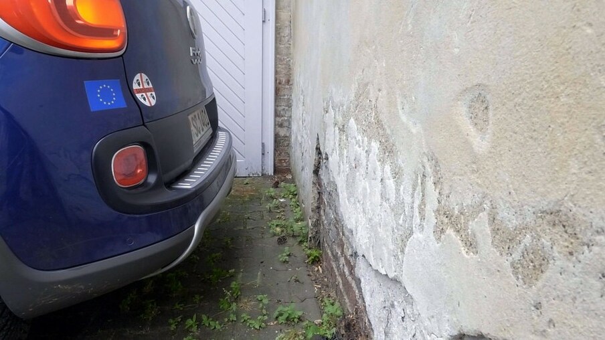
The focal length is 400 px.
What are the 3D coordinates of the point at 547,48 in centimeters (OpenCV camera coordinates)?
(38, -19, 61)

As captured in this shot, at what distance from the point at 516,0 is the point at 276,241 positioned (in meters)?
2.59

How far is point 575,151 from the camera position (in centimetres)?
57

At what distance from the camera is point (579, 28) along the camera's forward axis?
553 mm

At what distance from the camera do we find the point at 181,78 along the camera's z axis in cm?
189

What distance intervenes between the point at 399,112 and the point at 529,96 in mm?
574

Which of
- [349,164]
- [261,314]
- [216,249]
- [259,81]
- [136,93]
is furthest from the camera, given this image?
[259,81]

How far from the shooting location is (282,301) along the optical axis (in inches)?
91.3

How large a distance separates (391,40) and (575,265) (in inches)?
34.9

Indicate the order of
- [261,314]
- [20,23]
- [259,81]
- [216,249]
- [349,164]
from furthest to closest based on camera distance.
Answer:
[259,81] > [216,249] > [261,314] > [349,164] > [20,23]

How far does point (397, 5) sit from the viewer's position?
3.94ft

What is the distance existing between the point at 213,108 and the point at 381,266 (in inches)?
63.3

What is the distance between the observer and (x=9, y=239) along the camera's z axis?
127cm

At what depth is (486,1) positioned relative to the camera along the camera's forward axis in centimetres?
76

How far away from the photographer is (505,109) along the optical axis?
0.72 metres

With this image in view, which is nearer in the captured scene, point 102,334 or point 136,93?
point 136,93

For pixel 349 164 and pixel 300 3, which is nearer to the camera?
pixel 349 164

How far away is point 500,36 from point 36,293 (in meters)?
1.56

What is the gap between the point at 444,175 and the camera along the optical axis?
0.95m

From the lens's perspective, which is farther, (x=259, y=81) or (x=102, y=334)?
(x=259, y=81)

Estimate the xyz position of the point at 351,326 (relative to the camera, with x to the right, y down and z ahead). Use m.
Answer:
(0.23, 0.73, 1.84)

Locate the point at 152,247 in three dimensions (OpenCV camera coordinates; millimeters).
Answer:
(-587, 305, 1545)

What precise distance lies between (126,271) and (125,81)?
0.72 meters
